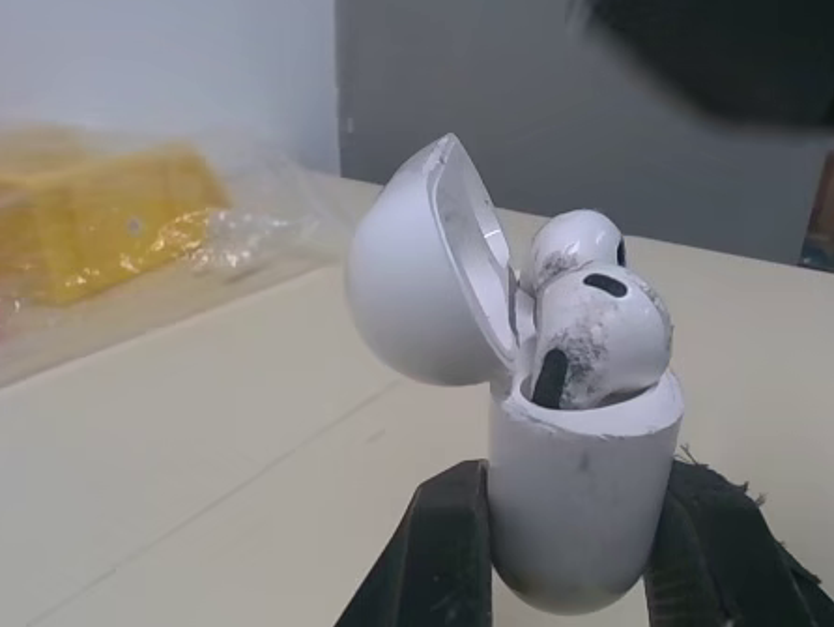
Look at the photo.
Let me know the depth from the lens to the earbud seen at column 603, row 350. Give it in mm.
Approximately 71mm.

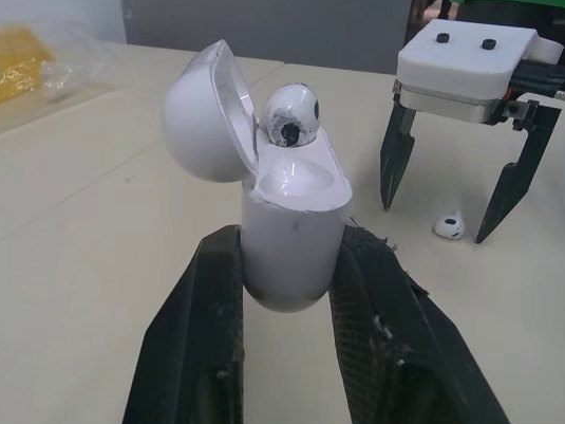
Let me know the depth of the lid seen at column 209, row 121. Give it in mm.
Approximately 70mm.

